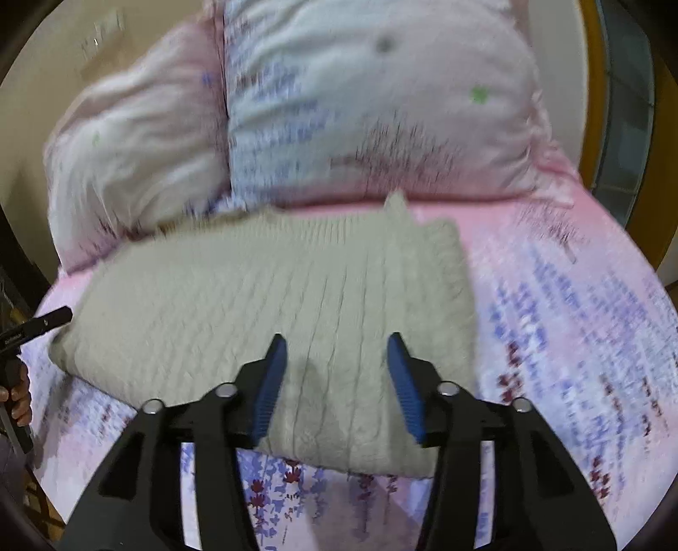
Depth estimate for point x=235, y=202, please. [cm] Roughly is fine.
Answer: Approximately 30 centimetres.
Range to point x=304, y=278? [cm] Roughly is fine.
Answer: Roughly 19 centimetres from the viewpoint.
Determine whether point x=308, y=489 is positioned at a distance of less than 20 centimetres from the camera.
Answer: yes
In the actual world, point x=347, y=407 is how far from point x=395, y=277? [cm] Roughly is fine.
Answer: Approximately 9 centimetres.
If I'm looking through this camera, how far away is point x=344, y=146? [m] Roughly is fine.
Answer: That's 0.24 metres.
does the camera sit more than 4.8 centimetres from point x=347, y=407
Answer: yes
